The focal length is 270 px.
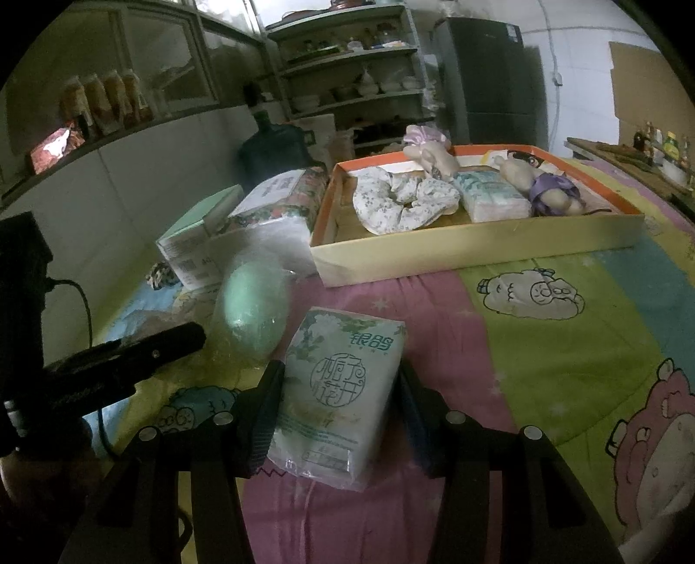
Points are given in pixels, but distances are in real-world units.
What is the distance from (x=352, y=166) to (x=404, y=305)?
255mm

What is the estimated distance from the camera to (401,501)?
0.08 meters

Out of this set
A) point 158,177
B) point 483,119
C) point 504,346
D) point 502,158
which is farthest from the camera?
point 483,119

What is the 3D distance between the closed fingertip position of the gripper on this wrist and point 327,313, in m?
0.03

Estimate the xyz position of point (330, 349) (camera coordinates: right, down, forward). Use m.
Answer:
(-0.005, 0.023, 0.118)

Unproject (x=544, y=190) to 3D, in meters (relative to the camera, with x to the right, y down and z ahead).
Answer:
(0.163, -0.086, 0.158)

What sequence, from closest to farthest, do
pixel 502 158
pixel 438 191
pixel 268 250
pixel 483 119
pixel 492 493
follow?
pixel 492 493, pixel 268 250, pixel 438 191, pixel 502 158, pixel 483 119

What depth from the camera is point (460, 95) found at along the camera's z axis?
1278 millimetres

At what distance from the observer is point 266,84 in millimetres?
1383

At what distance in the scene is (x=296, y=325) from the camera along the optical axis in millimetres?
167

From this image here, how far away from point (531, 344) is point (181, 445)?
0.16 metres

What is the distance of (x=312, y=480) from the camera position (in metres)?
0.10

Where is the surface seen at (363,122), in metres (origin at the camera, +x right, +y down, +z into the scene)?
(0.161, -1.318, 1.705)

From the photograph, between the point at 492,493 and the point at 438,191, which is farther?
the point at 438,191

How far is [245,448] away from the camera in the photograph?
2.63 inches

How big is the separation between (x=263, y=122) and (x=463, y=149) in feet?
2.69

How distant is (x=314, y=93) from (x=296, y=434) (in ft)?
7.28

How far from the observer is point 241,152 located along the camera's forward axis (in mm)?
863

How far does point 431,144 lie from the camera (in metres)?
0.26

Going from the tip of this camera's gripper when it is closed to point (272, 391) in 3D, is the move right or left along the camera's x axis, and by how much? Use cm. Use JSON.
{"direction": "left", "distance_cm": 2.8}

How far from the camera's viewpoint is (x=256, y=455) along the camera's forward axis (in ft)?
0.23

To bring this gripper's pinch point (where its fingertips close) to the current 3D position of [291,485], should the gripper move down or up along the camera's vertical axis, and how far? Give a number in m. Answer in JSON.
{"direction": "down", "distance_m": 0.047}

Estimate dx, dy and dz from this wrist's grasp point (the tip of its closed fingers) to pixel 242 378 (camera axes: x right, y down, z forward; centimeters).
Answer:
(-6.1, 1.3, 1.9)

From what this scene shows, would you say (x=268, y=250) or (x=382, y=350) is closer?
(x=382, y=350)

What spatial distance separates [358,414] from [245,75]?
190.8 centimetres

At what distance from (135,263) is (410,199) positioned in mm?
512

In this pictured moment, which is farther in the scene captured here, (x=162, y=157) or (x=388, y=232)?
(x=162, y=157)
